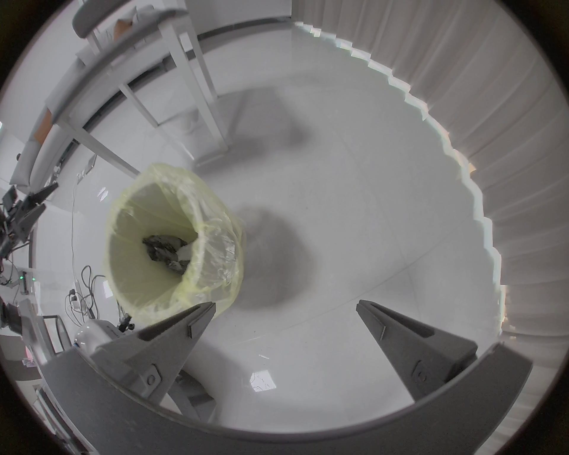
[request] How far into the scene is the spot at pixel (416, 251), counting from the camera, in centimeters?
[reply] Approximately 41.2 cm
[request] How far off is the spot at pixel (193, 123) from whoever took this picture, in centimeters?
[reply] Approximately 52.2 cm
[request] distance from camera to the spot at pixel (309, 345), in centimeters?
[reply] Approximately 36.6 cm
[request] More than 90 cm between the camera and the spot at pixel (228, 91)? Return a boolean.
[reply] False
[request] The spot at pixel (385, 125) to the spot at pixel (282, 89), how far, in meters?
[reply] Approximately 0.484 m
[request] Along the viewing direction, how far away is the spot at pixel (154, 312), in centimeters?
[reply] Approximately 17.1 cm
